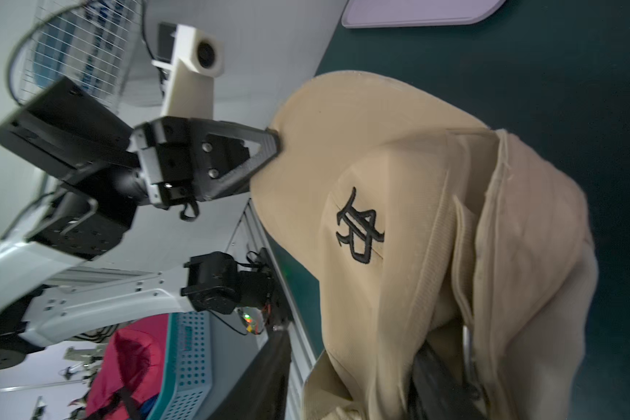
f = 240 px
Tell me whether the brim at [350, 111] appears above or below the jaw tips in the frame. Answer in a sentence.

The brim at [350, 111] appears above the jaw tips in the frame.

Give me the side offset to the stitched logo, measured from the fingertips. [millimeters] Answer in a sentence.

My estimate is 12mm right.

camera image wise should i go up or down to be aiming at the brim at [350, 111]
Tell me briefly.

Looks like up.

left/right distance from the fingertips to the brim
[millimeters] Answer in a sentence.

That's 6mm right.

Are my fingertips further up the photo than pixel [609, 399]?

Yes.

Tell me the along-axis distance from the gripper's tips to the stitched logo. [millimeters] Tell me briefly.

74mm ahead.

